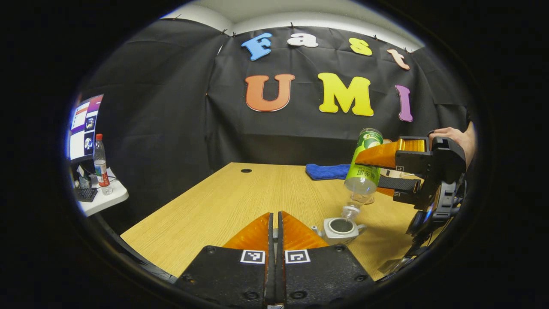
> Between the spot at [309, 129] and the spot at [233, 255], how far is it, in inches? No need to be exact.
roughly 29 inches
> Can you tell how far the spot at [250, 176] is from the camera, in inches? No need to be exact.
roughly 23 inches
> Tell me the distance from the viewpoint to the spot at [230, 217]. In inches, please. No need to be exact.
roughly 11 inches
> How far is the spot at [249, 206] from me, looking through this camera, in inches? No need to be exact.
roughly 13 inches
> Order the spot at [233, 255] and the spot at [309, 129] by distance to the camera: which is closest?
the spot at [233, 255]
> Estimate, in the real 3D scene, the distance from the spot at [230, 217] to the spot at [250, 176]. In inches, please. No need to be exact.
roughly 12 inches
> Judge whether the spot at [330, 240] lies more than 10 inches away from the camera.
no
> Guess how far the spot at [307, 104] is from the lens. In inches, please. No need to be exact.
roughly 28 inches
